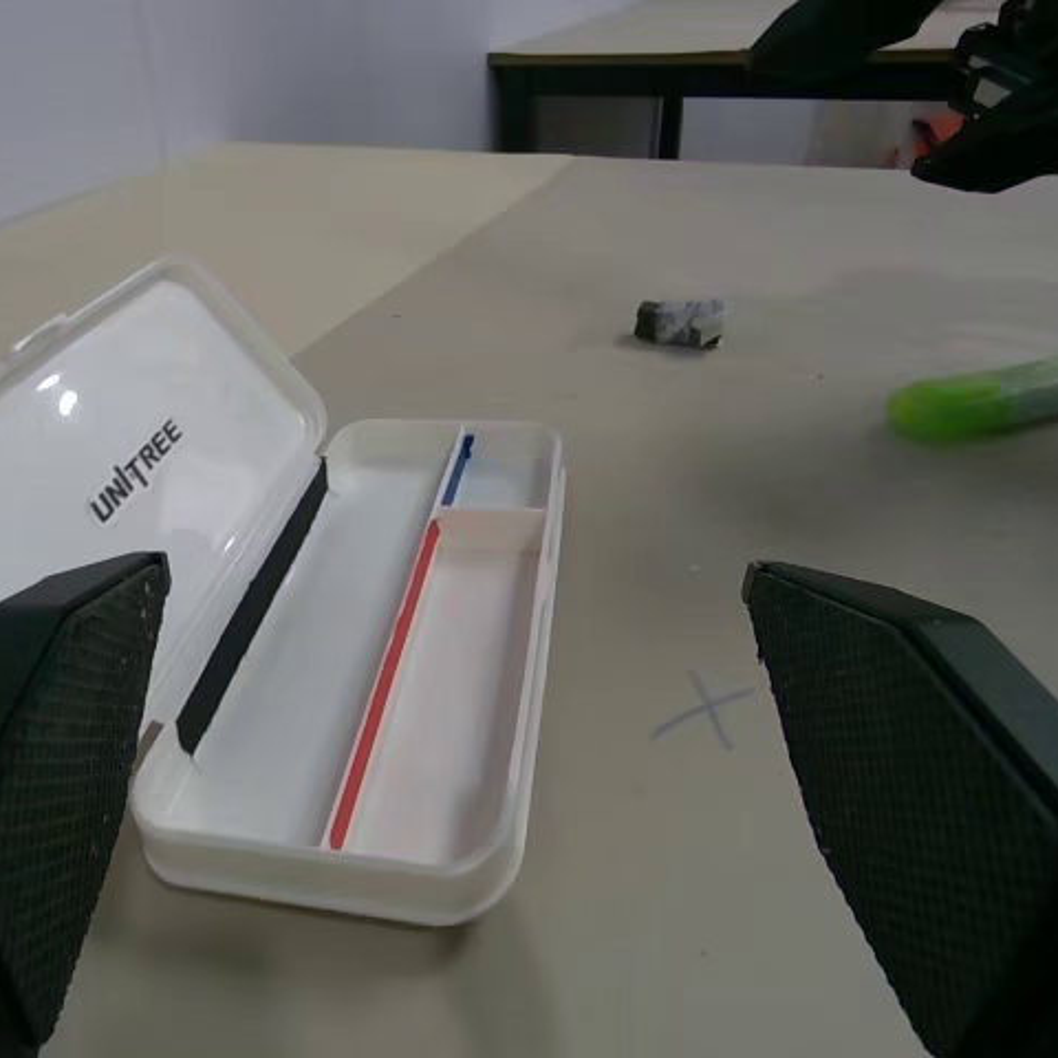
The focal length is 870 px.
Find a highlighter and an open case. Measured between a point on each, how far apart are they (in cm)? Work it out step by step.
Highlighter: pixel (1001, 395), depth ~ 31.3 cm
Open case: pixel (360, 664), depth ~ 24.0 cm
Difference in the image plane ~ 24.7 cm
Depth difference = 31.3 - 24.0 = 7.3 cm
Total distance = sqrt(difference in the image plane**2 + depth difference**2) = sqrt(24.7**2 + 7.3**2) = 25.8 cm
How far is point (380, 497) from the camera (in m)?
0.305
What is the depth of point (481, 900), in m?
0.172
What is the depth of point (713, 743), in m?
0.206
